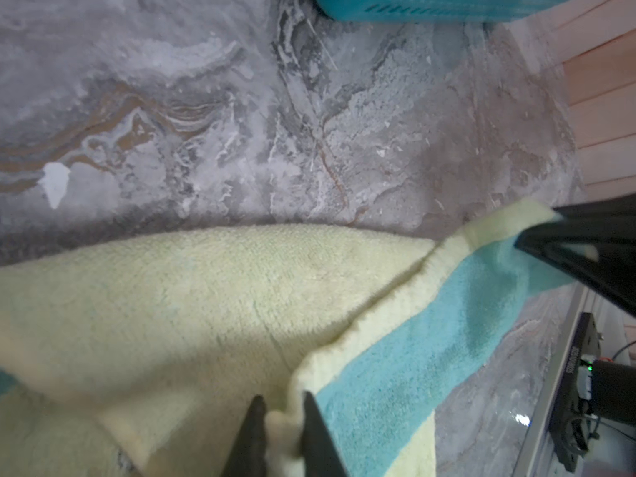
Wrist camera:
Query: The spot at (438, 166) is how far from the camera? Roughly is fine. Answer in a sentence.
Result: I'd estimate 22 cm.
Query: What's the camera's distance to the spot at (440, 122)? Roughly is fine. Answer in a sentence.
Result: It's about 22 cm away.
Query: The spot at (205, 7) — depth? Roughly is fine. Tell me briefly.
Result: Around 11 cm.
